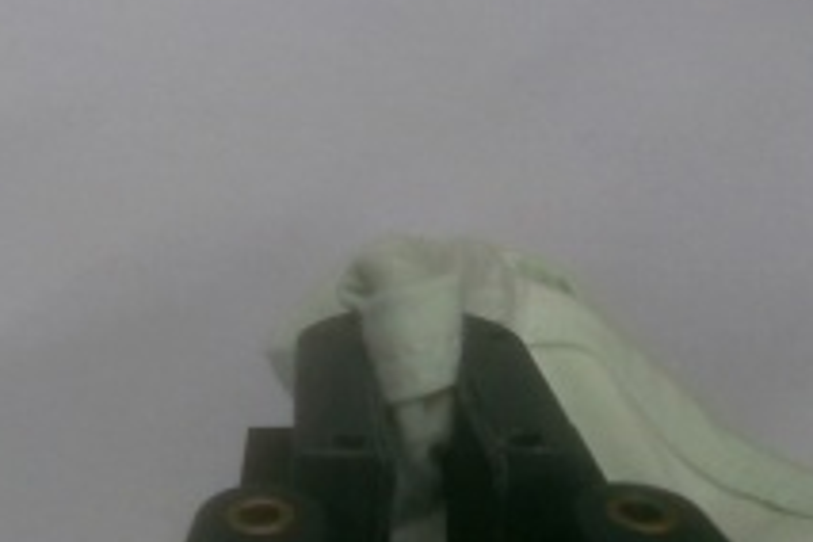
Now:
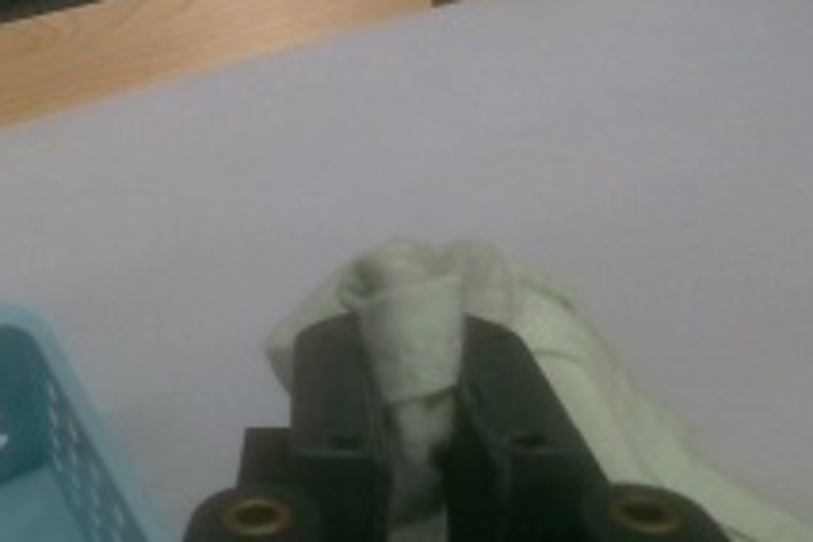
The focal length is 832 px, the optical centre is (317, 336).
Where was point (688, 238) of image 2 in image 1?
[300, 101]
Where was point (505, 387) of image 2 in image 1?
on the gripper
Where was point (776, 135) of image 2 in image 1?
out of view
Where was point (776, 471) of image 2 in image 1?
hidden
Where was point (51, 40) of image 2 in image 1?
out of view
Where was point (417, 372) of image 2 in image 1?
moved
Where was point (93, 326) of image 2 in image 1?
out of view
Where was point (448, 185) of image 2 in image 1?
out of view
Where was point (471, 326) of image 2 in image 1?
moved
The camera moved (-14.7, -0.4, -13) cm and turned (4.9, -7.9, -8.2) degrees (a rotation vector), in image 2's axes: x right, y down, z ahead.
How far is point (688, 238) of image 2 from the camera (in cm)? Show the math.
Match in image 1: (300, 101)
Lens distortion: small
Without the rotation = (300, 101) rotated by (-4.9, 7.9, 8.2) degrees = (442, 182)
Disparity in x = 442 - 688 = -246 px
Pixels from centre = 442 - 317 = 125 px
Depth = (focal length * move right - pixels from centre * move ahead) / disparity = (832 * (-14.7) - 125 * (-13)) / (-246) = (-12230.4 - (-1625)) / (-246) = -10605.4 / (-246) = 43.1 cm
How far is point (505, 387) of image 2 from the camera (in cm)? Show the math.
Match in image 1: it moves with the camera, so can't triangulate
Estimated depth: about 9.1 cm
